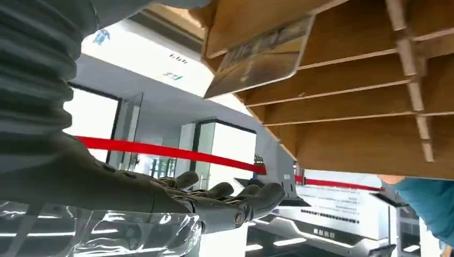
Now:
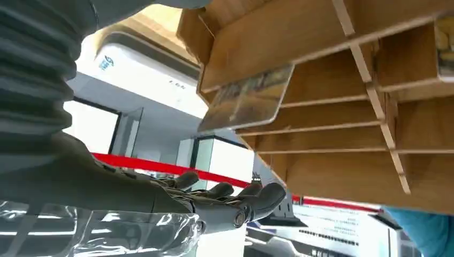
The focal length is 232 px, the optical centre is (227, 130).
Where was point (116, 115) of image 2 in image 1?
[116, 102]
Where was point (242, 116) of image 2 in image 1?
[256, 76]
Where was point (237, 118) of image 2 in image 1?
[249, 79]
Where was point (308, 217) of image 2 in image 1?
[310, 197]
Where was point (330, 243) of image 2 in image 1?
[331, 222]
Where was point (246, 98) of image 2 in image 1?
[258, 57]
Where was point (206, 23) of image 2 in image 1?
out of view
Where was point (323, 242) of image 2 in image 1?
[324, 221]
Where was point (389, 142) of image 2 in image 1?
[416, 104]
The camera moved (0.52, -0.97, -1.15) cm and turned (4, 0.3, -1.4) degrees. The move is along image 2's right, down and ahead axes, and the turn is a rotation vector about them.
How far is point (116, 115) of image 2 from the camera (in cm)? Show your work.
Same point in image 1: (116, 102)
Lens distortion: small
With the camera's turn undone = (116, 102) rotated by (-4, -0.3, 1.4) degrees = (116, 116)
Parallax in y = 116 - 115 = 1 px, too small to triangulate
Depth by eye ≈ 318.3 cm
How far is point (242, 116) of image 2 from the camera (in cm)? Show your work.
Same point in image 1: (256, 76)
Lens distortion: small
With the camera's turn undone = (256, 76) rotated by (-4, -0.3, 1.4) degrees = (255, 94)
Parallax in y = 94 - 116 = -22 px
Pixels from centre = 94 - 130 = -36 px
Depth = (focal length * move down - pixels from centre * move ahead) / parallax = (232 * (-0.97) - (-36) * (-1.15)) / (-22) = (-225.04 - 41.4) / (-22) = -266.44 / (-22) = 12.1 cm
